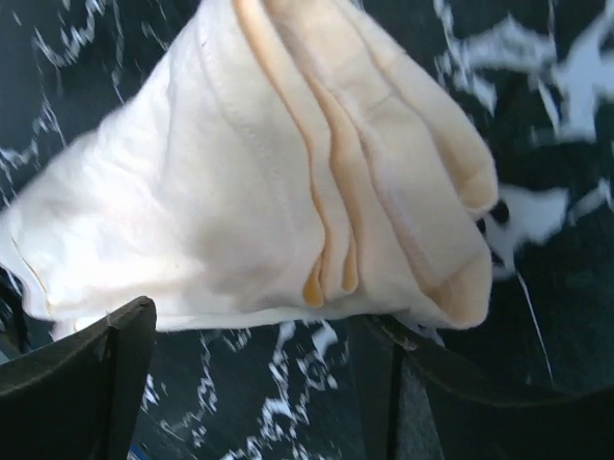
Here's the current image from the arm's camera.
- Tell me the gap between the fingertips and the beige fabric at (264,199).
- The separation between the fingertips and the beige fabric at (264,199) measures 3.8 centimetres.
